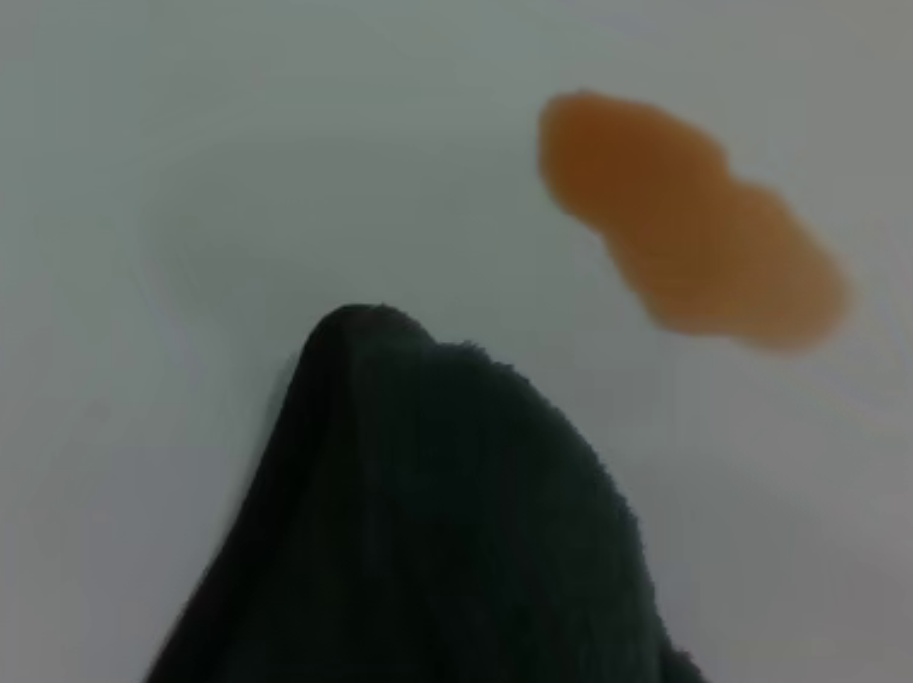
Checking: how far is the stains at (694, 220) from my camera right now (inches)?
10.6
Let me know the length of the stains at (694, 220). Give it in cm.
6.4
